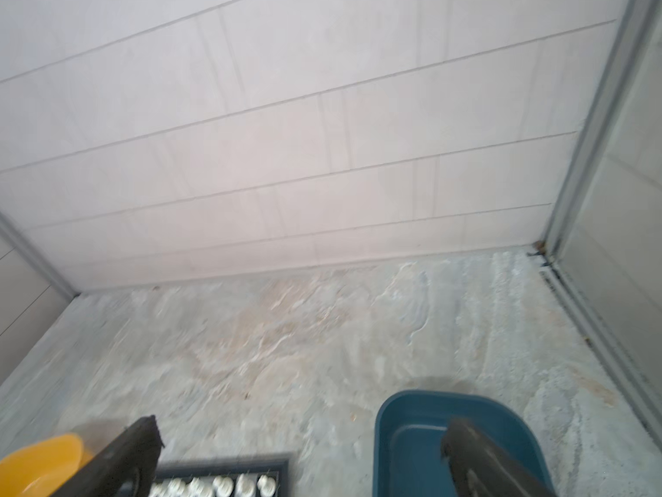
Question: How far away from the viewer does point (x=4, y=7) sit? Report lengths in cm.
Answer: 40 centimeters

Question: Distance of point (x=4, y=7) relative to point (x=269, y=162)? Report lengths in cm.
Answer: 43 centimeters

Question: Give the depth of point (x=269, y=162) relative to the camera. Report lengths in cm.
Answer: 56 centimeters

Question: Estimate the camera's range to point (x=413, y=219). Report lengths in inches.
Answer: 25 inches

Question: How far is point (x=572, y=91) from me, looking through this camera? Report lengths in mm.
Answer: 486 millimeters

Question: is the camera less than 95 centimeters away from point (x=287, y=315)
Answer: Yes

